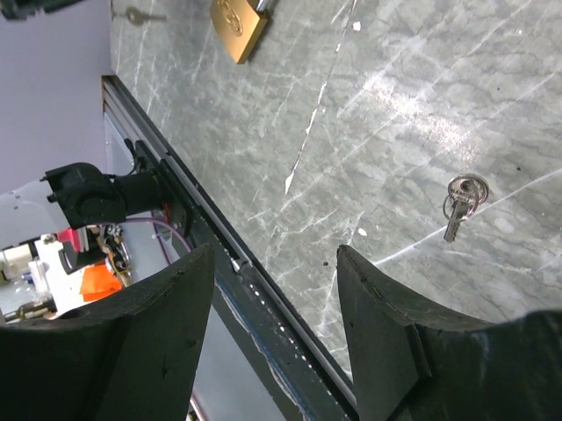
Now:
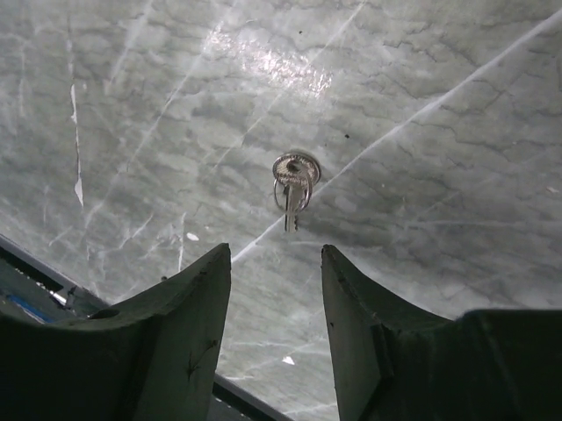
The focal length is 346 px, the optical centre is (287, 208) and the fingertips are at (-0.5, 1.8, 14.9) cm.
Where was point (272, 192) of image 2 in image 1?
[441, 205]
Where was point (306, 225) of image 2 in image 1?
[462, 238]
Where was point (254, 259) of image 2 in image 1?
[408, 260]
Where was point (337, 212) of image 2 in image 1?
[495, 231]
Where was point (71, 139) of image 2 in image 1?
[299, 144]
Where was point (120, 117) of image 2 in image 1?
[341, 134]
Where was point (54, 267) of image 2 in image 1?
[244, 238]
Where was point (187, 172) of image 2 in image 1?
[376, 179]
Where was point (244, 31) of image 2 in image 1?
[454, 85]
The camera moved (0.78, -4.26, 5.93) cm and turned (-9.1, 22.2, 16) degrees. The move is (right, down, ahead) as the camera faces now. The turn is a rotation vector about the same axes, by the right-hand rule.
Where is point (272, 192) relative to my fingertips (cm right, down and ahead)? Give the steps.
In image 1: (441, 205)
Lens distortion: small
With the camera's turn undone = (441, 205) rotated by (9.1, -22.2, -16) degrees = (287, 130)
Disparity in y = 130 - 192 = -62 px
Pixels from centre = 130 - 208 = -78 px
Depth = (focal length · move down - pixels from centre · move ahead) / disparity = (346 · (-4.26) - (-78) · 5.93) / (-62) = (-1473.96 - (-462.54)) / (-62) = -1011.42 / (-62) = 16.3 cm
Right of the camera = (x - centre x) · depth / focal length = (272 - 287) · 16.3 / 346 = -0.7 cm
Down from the camera = (y - centre y) · depth / focal length = (192 - 208) · 16.3 / 346 = -0.8 cm
Offset = (right, down, depth) - fingertips = (-0.7, -0.8, 16.3) - (-0.5, 1.8, 14.9) = (-0.2, -2.6, 1.4) cm
If I closed now, would that point be between the fingertips? no
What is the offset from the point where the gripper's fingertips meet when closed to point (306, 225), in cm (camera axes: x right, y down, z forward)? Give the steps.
In image 1: (462, 238)
Lens distortion: small
With the camera's turn undone = (462, 238) rotated by (9.1, -22.2, -16) degrees = (311, 156)
Disparity in y = 156 - 225 = -69 px
Pixels from centre = 156 - 208 = -52 px
Depth = (focal length · move down - pixels from centre · move ahead) / disparity = (346 · (-4.26) - (-52) · 5.93) / (-69) = (-1473.96 - (-308.36)) / (-69) = -1165.6 / (-69) = 16.9 cm
Right of the camera = (x - centre x) · depth / focal length = (306 - 287) · 16.9 / 346 = 0.9 cm
Down from the camera = (y - centre y) · depth / focal length = (225 - 208) · 16.9 / 346 = 0.8 cm
Offset = (right, down, depth) - fingertips = (0.9, 0.8, 16.9) - (-0.5, 1.8, 14.9) = (1.4, -1.0, 2.0) cm
If I closed now, would that point be between the fingertips? no
